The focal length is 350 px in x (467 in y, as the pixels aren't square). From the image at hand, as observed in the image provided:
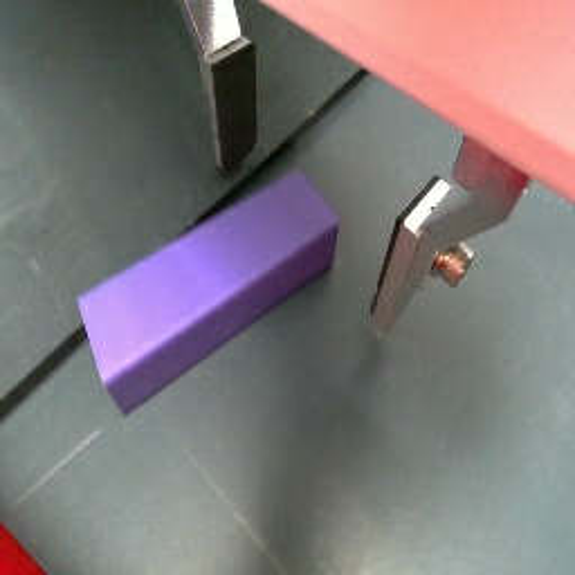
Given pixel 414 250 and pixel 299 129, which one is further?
pixel 299 129

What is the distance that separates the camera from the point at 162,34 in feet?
0.505

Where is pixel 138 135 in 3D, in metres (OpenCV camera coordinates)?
(-0.061, -0.049, 0.149)

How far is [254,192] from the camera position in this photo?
185mm

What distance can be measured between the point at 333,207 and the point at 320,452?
0.095 meters

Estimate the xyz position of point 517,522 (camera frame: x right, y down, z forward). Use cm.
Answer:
(7.8, 5.7, 11.5)

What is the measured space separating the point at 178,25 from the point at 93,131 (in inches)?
2.15

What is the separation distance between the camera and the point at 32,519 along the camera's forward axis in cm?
11.3

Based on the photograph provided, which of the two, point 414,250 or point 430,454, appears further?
point 430,454

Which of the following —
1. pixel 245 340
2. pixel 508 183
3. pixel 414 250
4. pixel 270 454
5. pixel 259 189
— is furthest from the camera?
pixel 259 189

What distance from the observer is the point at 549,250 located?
170 mm

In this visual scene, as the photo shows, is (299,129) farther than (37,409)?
Yes

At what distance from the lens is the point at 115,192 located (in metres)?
0.144

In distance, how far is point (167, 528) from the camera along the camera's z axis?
112mm

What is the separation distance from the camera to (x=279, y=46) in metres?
0.191

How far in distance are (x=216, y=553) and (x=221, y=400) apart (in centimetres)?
3.8

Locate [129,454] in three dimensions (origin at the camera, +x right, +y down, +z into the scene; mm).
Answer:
(-53, 43, 123)

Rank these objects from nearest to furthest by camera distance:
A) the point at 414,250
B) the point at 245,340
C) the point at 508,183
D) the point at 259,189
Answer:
the point at 508,183 → the point at 414,250 → the point at 245,340 → the point at 259,189

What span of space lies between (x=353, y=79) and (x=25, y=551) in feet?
0.816

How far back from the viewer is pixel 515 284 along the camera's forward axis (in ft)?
0.526

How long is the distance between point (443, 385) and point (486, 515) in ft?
0.117

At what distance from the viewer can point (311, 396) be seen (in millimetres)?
134

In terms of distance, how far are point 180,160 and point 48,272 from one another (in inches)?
2.53
